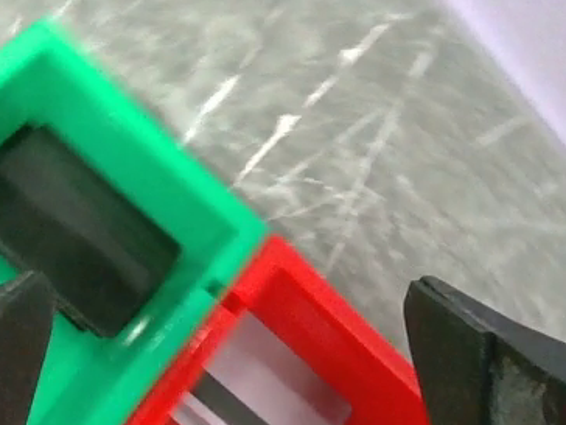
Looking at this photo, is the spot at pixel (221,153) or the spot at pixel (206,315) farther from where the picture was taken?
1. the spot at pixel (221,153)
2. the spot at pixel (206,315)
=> 1.
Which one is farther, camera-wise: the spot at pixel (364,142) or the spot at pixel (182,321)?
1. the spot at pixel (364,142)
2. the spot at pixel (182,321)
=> 1.
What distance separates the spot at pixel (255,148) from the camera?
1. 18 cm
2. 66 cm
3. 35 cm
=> 3.
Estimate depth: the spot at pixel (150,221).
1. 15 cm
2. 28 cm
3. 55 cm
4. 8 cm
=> 2.
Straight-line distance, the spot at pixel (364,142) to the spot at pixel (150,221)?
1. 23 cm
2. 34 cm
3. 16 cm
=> 3.
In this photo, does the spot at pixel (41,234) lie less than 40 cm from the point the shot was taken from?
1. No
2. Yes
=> 2.
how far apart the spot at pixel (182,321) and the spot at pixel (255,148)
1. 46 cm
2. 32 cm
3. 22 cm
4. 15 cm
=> 4.
